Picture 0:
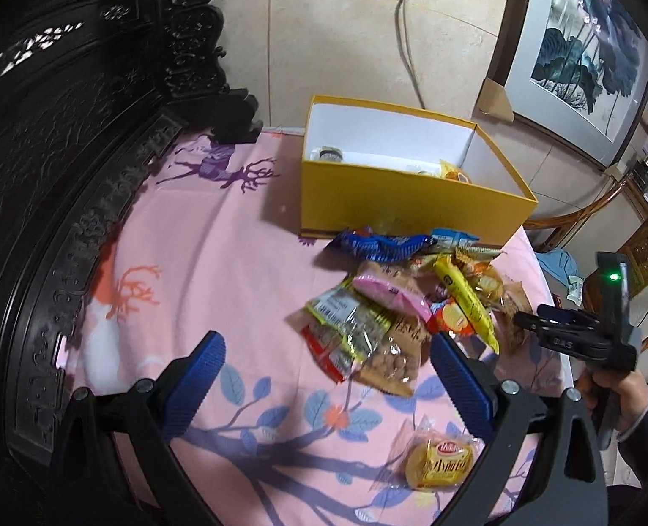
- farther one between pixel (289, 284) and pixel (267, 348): pixel (289, 284)
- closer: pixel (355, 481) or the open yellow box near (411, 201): pixel (355, 481)
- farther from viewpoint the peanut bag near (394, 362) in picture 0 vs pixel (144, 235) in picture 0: pixel (144, 235) in picture 0
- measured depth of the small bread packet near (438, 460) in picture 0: 16.9cm
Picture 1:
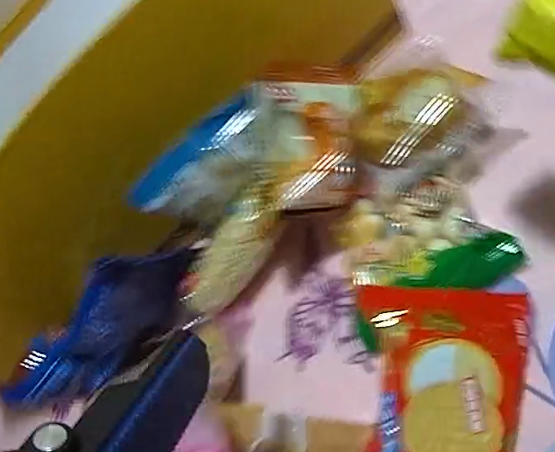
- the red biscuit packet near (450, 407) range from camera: 14.5cm
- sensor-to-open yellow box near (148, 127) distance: 22.4cm
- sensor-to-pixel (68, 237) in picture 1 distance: 23.3cm
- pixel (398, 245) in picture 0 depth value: 26.5cm
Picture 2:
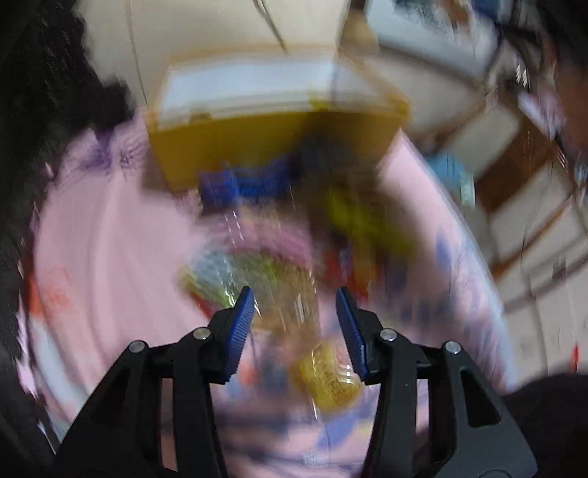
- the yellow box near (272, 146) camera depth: 24.0cm
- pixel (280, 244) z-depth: 18.1cm
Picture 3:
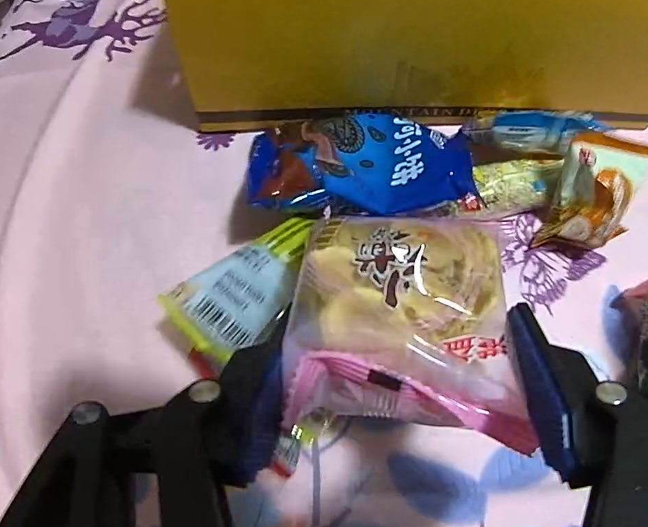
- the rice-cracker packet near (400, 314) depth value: 11.4cm
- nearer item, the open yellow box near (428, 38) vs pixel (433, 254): pixel (433, 254)
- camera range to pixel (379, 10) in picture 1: 25.3cm
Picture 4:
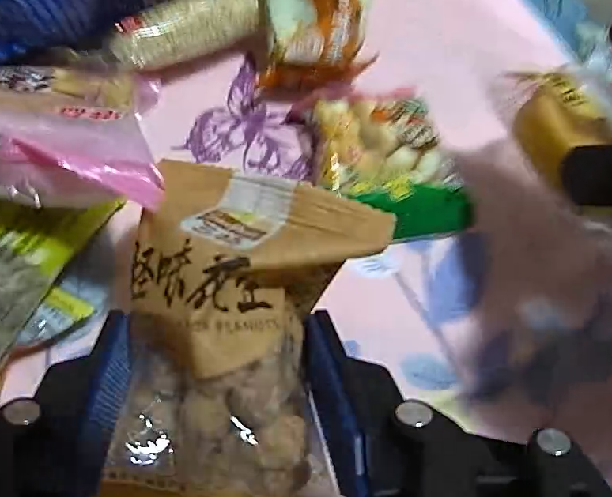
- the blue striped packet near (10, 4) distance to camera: 11.6cm
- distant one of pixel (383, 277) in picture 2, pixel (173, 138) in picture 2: pixel (383, 277) in picture 2
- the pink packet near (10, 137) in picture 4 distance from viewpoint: 9.3cm
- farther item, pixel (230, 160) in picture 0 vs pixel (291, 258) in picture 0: pixel (230, 160) in picture 0
